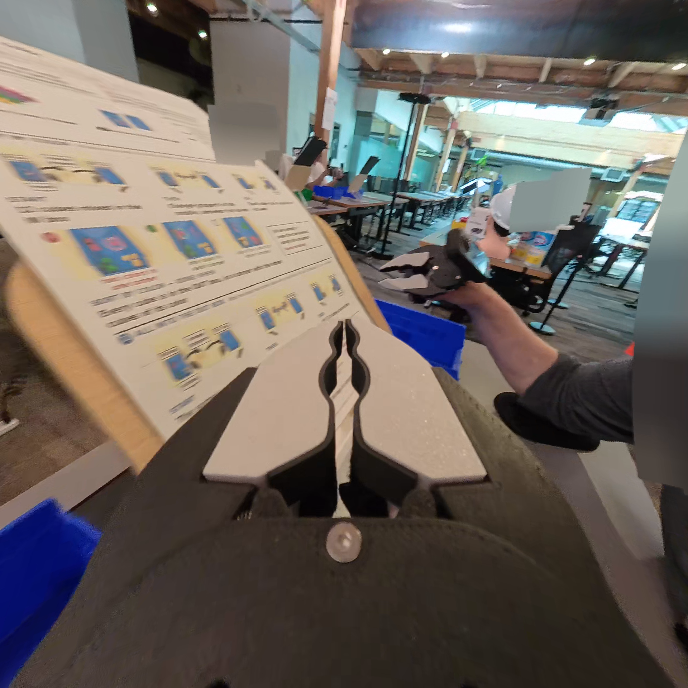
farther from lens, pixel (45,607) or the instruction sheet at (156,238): Pixel (45,607)
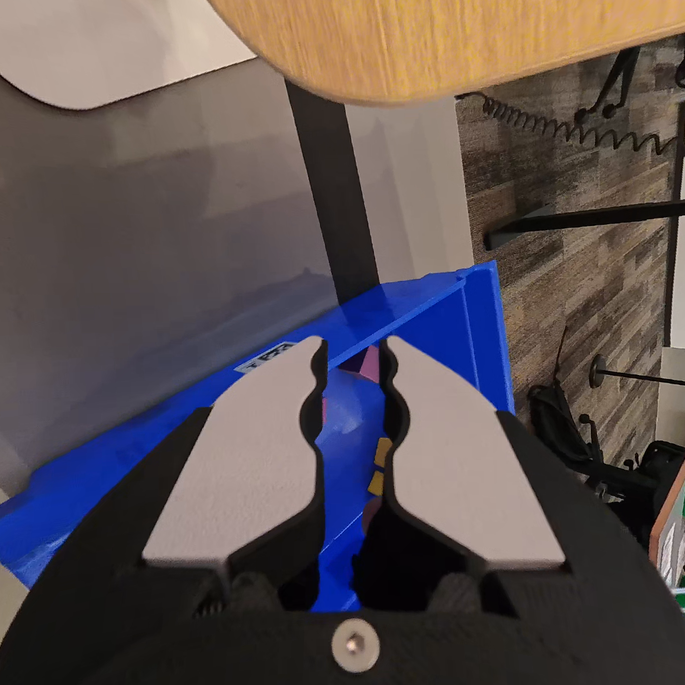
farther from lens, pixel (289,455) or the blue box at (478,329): The blue box at (478,329)
